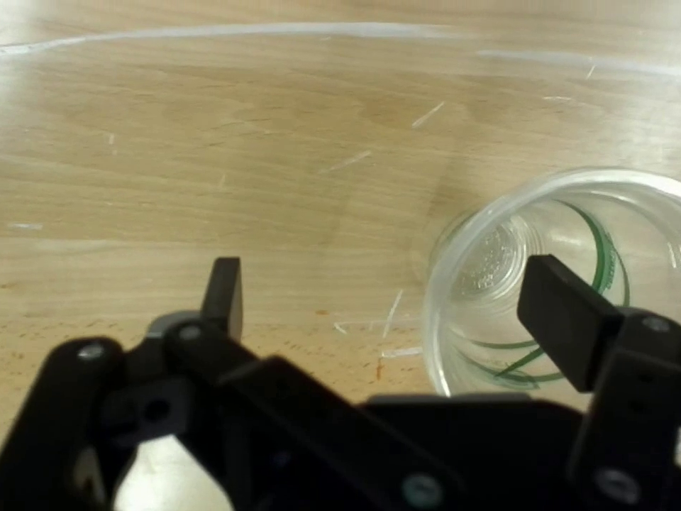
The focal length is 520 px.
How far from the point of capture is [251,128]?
0.250 meters

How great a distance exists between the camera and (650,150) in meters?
0.267

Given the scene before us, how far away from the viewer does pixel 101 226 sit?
25.4cm

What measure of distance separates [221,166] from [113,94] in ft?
0.200

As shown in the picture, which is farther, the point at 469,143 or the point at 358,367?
the point at 358,367

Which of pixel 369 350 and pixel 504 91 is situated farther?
pixel 369 350

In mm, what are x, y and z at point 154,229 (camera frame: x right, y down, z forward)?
(-94, -13, 257)

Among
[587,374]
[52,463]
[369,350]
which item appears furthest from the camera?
[369,350]

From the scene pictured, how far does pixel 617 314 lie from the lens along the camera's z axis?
0.125m

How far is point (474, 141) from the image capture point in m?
0.259

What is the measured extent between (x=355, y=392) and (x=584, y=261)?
0.137 m

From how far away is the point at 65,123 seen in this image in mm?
242

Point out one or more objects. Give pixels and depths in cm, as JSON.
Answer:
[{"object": "pale wooden worktop", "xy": [128, 185], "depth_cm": 25.1}]

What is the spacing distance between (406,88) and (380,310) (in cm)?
11.1

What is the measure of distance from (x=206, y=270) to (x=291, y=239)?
1.83 inches

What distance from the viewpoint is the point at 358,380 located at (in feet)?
0.928

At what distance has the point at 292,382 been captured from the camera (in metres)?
0.089

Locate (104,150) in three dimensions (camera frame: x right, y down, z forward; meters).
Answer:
(-0.115, -0.051, 0.247)
